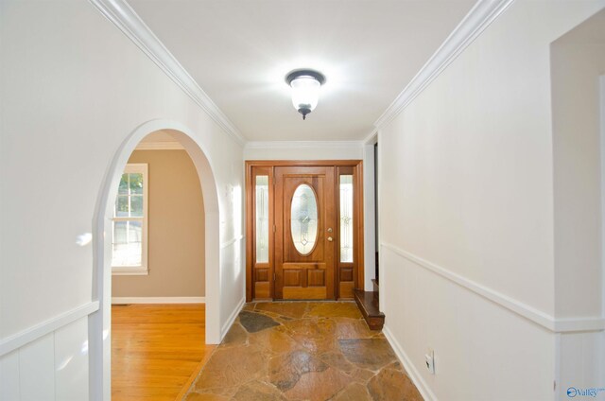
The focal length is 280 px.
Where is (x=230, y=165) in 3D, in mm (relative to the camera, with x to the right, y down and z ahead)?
(-902, -430, 3457)

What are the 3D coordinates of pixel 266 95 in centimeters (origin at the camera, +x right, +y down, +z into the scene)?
(-32, -92, 243)

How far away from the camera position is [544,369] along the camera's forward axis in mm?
1068

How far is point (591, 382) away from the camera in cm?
104

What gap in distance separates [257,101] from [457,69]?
5.34ft

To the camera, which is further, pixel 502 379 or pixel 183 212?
pixel 183 212

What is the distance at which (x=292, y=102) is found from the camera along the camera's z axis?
238 cm

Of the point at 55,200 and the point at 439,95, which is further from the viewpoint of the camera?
the point at 439,95

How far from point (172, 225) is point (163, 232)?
17 centimetres

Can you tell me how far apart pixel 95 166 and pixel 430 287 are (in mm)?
2136

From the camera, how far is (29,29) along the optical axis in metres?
0.95

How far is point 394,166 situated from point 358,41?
4.68ft

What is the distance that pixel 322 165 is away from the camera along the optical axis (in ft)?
13.7

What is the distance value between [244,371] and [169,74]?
241 centimetres

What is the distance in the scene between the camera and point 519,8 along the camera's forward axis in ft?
3.79

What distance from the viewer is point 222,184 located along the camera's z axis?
3.10 meters

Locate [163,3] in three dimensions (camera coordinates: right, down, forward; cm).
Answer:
(-66, -94, 132)

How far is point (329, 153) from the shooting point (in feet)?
13.7

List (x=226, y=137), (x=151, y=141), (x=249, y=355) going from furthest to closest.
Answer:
(x=151, y=141), (x=226, y=137), (x=249, y=355)

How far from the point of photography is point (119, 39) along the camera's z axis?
138cm

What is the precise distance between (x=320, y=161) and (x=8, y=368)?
3662mm

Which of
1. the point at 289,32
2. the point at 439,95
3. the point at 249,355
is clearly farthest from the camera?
the point at 249,355

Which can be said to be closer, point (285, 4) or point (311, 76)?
point (285, 4)
